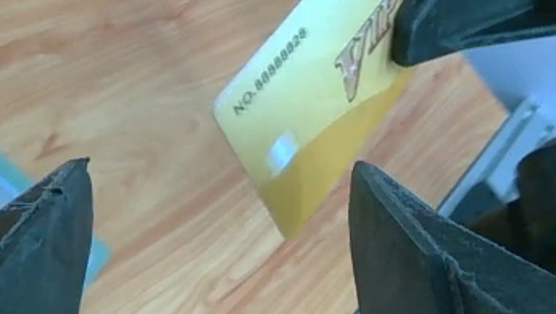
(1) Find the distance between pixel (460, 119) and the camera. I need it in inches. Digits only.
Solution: 28.1
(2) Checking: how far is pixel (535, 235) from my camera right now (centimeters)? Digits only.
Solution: 51.1
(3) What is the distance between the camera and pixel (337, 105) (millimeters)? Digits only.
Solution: 172
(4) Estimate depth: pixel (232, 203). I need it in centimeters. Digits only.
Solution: 47.4
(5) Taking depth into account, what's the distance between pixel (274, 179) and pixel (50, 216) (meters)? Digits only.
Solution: 0.068
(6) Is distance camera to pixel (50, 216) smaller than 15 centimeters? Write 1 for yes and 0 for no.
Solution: 1
